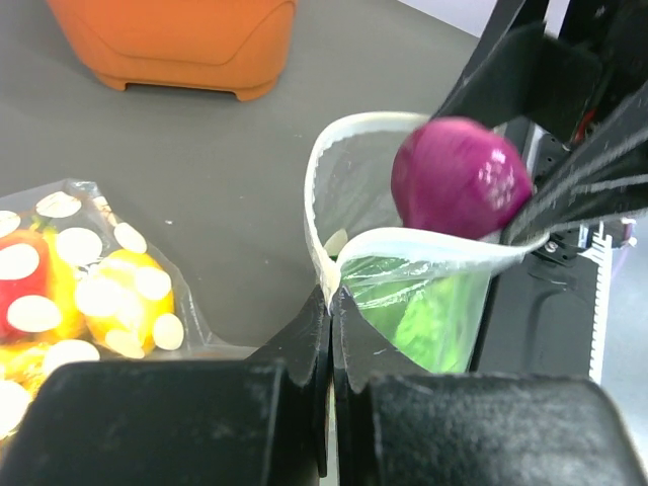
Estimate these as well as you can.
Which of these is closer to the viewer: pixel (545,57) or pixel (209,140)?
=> pixel (545,57)
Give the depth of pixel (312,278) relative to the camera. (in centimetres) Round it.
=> ~40cm
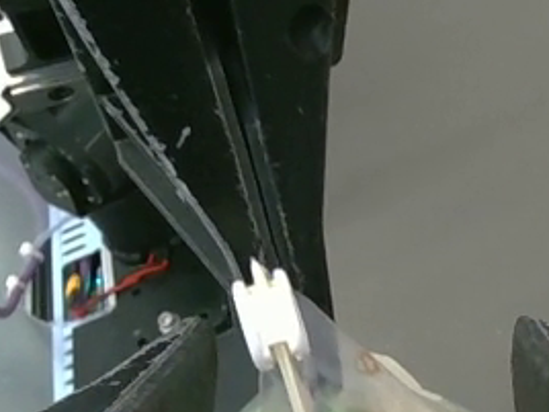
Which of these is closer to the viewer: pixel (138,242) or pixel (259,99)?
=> pixel (259,99)
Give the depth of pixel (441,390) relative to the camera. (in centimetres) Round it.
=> ~41cm
